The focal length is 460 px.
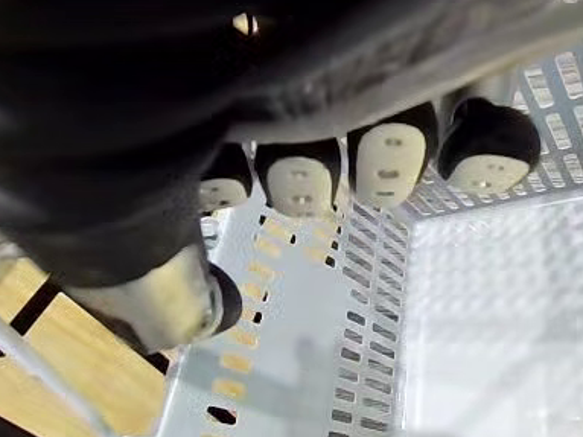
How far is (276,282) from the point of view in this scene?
0.258 meters

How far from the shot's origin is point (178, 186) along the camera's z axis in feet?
0.223

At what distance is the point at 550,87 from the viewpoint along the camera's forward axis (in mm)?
257

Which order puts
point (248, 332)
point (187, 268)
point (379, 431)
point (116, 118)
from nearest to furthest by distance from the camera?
point (116, 118)
point (187, 268)
point (248, 332)
point (379, 431)

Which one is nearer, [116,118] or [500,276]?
[116,118]

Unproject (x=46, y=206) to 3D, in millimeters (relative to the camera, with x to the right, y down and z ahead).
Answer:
(-32, -2, 61)

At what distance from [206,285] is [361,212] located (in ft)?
0.814

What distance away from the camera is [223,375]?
219mm

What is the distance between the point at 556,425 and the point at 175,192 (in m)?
0.314

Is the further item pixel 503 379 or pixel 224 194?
pixel 503 379

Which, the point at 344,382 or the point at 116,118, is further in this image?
the point at 344,382

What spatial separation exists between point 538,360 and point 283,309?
183mm

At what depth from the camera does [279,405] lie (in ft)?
0.815

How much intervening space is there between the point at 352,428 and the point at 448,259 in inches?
6.13

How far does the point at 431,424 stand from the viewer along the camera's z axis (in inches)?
12.83

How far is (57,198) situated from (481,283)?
34.7cm

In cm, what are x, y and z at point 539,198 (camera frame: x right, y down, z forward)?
(18.7, -1.5, 34.5)

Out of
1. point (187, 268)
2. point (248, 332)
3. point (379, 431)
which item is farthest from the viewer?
point (379, 431)

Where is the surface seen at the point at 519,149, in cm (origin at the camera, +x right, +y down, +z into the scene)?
(4.8, -1.4, 9.6)

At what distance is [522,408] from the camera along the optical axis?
30.1cm

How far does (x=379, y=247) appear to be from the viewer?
0.354m

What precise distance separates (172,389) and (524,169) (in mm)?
163

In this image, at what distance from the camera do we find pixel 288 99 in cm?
6.7
